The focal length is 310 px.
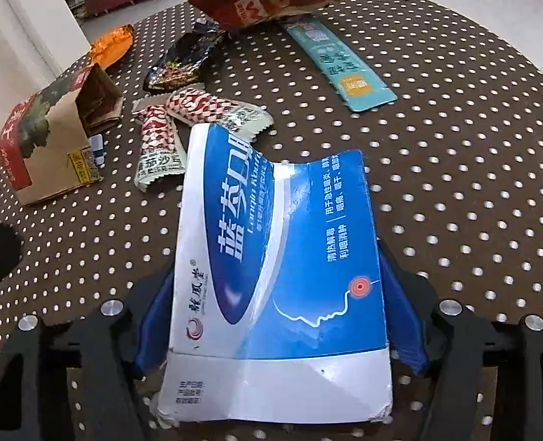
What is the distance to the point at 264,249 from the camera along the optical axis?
114 mm

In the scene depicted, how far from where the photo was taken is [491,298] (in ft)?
0.347

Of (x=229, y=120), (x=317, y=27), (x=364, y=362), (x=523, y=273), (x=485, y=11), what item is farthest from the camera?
(x=485, y=11)

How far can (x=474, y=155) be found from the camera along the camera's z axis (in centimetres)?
13.7

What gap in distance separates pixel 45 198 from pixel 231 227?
0.184 metres

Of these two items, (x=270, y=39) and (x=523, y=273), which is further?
(x=270, y=39)

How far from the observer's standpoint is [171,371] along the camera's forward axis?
0.080 meters

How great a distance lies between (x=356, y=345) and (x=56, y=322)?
0.538ft

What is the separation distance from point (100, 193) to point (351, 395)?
187 millimetres

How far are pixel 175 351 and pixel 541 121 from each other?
22.1cm

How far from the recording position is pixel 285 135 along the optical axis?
16.9 centimetres

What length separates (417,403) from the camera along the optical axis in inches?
3.75

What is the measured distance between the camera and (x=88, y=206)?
18.3 cm

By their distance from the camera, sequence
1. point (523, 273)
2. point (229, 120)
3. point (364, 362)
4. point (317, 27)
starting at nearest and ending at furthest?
point (364, 362), point (523, 273), point (229, 120), point (317, 27)

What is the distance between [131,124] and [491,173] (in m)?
0.237

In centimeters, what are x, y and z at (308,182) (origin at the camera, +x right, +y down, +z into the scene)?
(1.5, -1.5, 12.5)

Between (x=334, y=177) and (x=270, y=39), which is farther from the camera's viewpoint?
(x=270, y=39)

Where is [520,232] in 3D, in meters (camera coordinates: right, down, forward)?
(0.116, 0.011, 0.113)

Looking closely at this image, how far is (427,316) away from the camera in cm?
7.7

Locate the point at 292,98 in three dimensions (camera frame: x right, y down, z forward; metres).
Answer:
(0.013, -0.074, 0.182)

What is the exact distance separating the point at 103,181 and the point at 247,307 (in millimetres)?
148

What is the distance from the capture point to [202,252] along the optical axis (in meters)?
0.095

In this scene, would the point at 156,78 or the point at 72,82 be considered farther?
the point at 156,78
